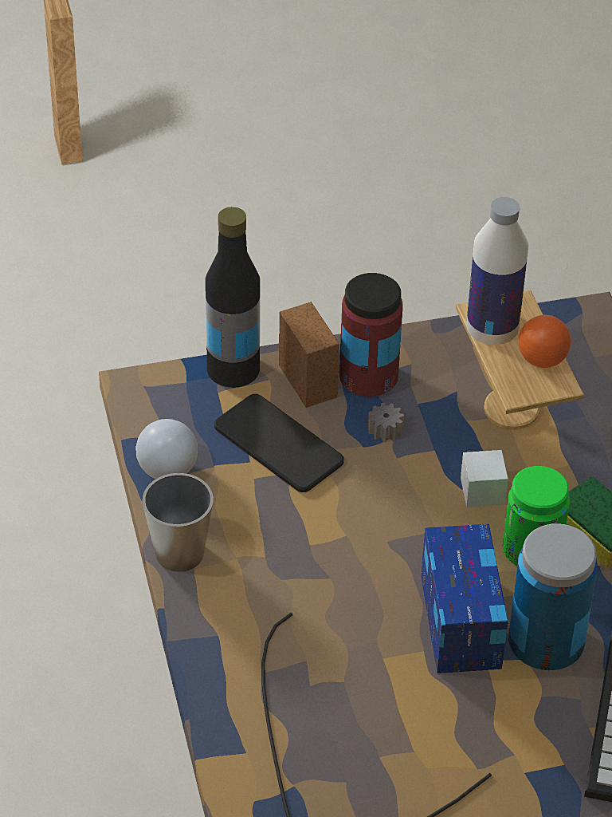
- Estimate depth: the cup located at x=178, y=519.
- 245 cm.
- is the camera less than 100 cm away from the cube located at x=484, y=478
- No.
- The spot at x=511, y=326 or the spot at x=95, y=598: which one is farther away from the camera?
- The spot at x=95, y=598.
